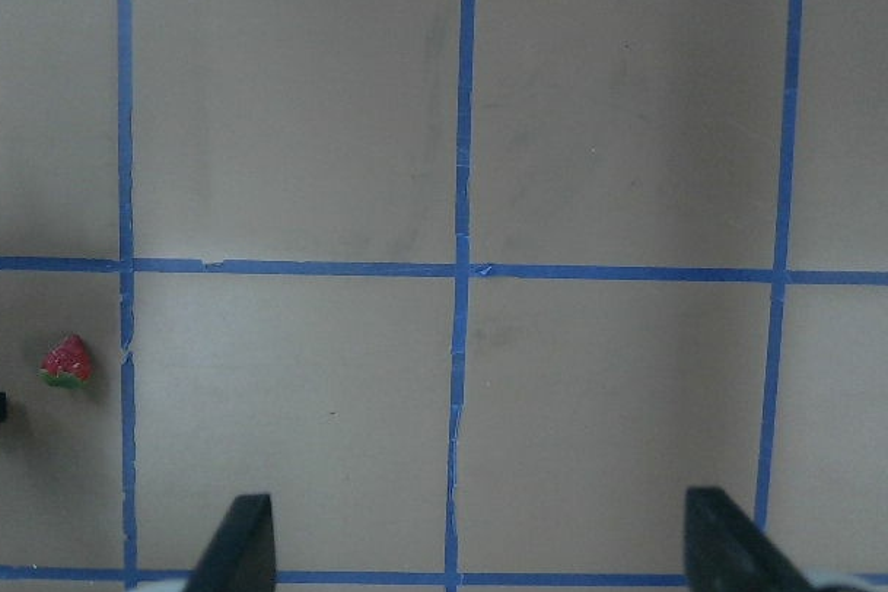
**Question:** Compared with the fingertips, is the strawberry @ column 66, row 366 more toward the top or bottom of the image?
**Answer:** Top.

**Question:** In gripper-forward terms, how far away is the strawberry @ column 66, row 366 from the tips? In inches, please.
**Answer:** 12.0 in.

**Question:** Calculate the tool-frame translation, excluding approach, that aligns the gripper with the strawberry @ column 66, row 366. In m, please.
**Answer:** Left by 0.264 m / down by 0.046 m.

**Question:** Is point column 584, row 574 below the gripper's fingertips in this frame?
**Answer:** Yes.

